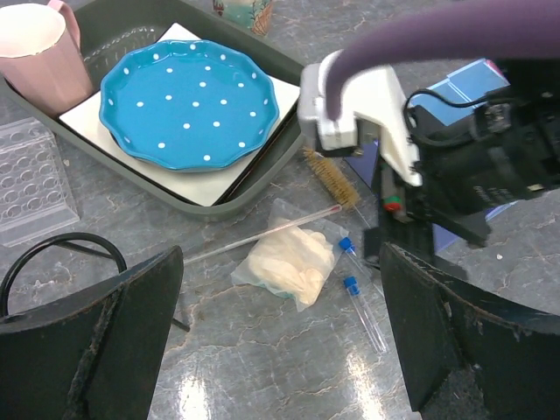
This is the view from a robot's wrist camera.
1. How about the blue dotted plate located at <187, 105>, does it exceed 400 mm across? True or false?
false
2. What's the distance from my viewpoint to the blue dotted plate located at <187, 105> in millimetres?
approx. 402 mm
